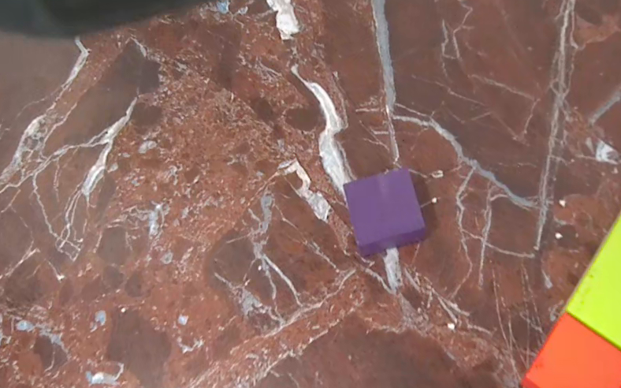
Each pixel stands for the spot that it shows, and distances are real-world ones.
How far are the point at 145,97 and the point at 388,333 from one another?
17.6cm

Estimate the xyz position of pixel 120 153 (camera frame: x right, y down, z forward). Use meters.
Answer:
(-0.094, -0.018, 0.288)

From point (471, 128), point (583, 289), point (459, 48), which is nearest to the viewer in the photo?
point (583, 289)

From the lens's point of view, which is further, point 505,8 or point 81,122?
point 81,122

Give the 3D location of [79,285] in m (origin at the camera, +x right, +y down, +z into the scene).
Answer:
(-0.103, 0.040, 0.260)

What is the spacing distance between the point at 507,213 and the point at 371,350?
8.4cm

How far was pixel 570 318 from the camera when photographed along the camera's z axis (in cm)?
19.4

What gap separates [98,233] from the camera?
0.270 m

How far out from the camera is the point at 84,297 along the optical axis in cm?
25.7

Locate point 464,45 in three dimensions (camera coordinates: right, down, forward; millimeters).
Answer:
(83, -73, 275)

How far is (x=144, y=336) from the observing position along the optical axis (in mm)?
243

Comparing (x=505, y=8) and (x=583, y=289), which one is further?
(x=505, y=8)

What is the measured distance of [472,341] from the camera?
21.2 cm

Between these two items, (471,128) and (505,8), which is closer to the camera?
(471,128)

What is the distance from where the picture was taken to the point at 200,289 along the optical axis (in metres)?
0.248

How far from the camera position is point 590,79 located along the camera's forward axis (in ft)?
0.827

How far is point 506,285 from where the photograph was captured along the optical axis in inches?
8.61

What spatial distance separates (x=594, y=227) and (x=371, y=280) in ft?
0.334

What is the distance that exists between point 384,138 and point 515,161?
0.210ft

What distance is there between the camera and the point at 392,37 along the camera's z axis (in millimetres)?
286

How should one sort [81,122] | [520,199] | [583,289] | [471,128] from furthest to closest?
[81,122] > [471,128] > [520,199] > [583,289]

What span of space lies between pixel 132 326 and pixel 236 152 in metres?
0.089

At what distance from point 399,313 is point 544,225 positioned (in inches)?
2.95
